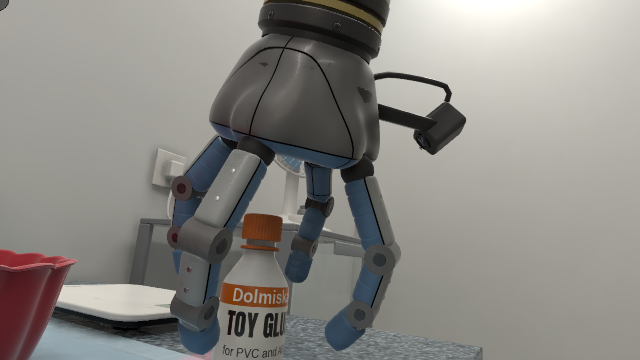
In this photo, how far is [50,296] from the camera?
0.563ft

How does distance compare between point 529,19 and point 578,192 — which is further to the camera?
point 529,19

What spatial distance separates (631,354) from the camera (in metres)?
1.284

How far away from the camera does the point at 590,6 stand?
1578 millimetres

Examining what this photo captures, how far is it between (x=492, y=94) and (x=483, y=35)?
30.0cm

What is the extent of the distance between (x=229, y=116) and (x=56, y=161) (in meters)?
0.681

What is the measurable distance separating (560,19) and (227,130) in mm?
1912

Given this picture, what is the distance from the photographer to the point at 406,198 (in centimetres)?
176.8

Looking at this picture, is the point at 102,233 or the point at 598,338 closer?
the point at 102,233

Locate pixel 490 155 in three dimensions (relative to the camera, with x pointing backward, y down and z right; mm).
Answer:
(-1635, -105, 728)

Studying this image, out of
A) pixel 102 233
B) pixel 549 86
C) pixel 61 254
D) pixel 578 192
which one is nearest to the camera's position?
pixel 61 254

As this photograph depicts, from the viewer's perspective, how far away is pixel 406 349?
360 millimetres

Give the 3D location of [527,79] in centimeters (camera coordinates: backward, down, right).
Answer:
(-163.2, -42.8, 88.4)

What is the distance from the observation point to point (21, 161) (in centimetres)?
64.3

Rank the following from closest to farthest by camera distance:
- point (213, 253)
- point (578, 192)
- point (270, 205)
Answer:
1. point (213, 253)
2. point (270, 205)
3. point (578, 192)

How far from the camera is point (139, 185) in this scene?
837 mm

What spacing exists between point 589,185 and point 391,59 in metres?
1.050

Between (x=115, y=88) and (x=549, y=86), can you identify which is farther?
(x=549, y=86)

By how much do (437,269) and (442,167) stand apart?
1.473 ft

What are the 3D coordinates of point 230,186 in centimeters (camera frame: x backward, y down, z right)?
(-14.7, 0.2, -3.4)

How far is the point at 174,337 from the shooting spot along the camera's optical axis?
328 millimetres

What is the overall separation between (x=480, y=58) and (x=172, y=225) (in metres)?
1.829

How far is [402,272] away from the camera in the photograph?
5.585 ft
